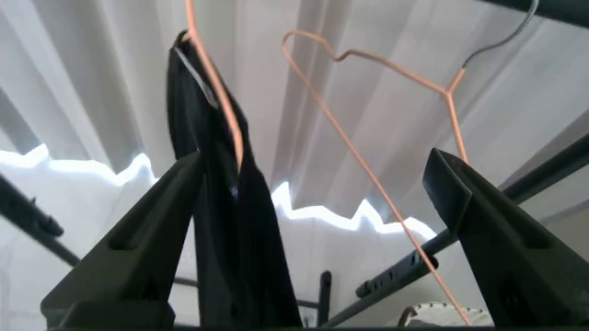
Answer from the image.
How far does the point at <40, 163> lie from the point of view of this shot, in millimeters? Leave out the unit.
1187
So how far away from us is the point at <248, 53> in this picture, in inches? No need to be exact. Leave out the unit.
30
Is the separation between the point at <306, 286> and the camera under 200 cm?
Yes.
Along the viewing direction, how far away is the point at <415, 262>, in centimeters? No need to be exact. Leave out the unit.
46
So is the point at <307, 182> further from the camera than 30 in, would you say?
Yes.
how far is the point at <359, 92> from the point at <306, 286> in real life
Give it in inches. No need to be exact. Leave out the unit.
29
